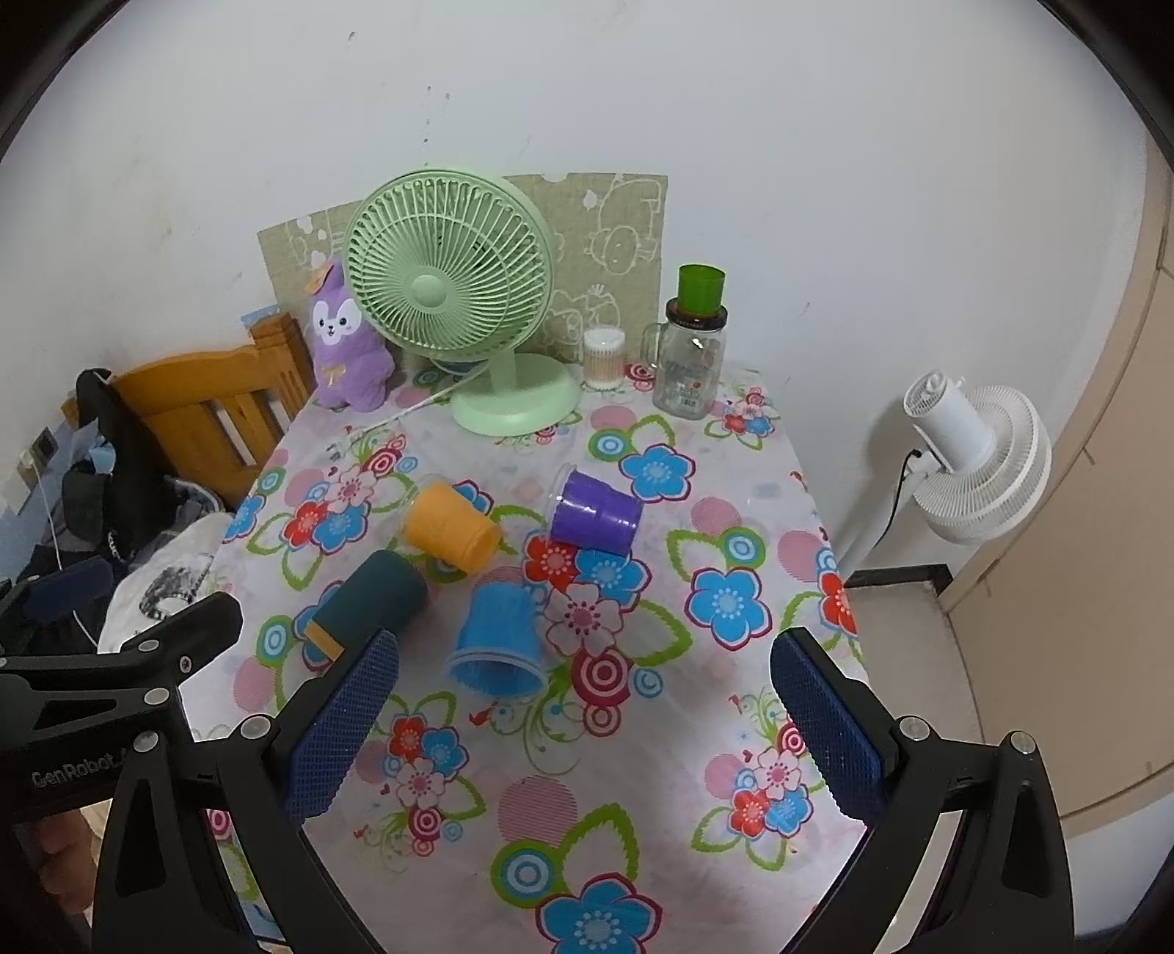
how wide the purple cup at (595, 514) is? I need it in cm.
I'd say 7.3 cm.

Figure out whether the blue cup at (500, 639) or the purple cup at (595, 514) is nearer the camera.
The blue cup sits closer.

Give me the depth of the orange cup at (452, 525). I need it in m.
Estimated at 0.379 m.

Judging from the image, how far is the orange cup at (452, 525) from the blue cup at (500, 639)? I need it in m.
approx 0.125 m

